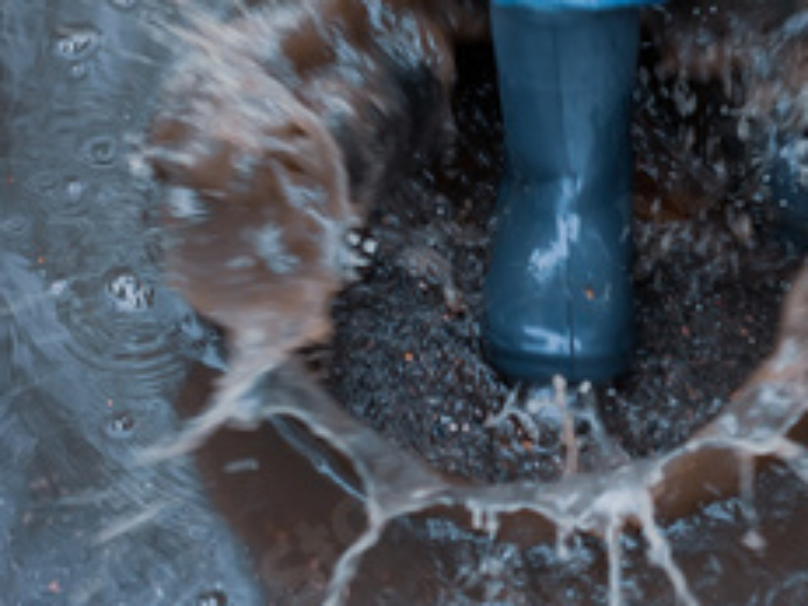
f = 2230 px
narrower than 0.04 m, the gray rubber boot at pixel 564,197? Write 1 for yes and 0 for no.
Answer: 0
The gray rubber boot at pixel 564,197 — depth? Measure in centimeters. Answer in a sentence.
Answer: The range from the camera to the gray rubber boot at pixel 564,197 is 125.6 cm.
